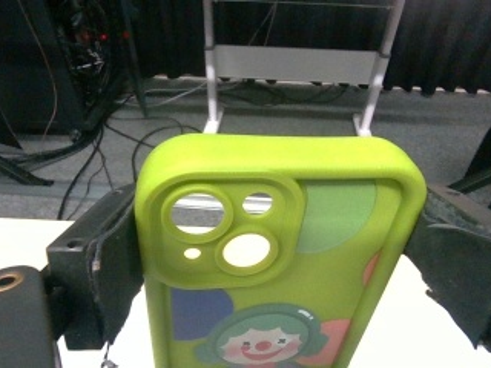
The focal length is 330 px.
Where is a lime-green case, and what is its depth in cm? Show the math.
Position in the image: (264, 285)
Opposite edges: (141, 251), (401, 251)
Size in the image = 401 - 141 = 260 px
Real size ≈ 6.7 cm
Depth = focal length × real size / size in the image = 330 × 6.7 / 260 = 8.5 cm
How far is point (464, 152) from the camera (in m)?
1.58
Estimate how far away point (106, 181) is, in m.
1.39
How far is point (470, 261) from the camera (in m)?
0.07
